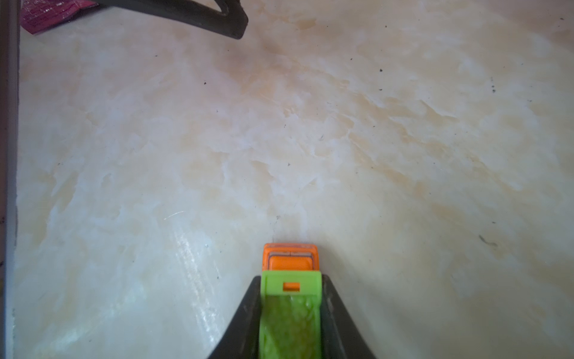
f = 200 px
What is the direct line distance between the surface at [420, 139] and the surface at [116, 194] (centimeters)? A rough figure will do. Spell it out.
twenty-two centimetres
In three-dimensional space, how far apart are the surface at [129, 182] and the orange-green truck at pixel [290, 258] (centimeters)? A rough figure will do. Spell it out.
thirteen centimetres
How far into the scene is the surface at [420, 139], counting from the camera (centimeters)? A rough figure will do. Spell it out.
fourteen centimetres
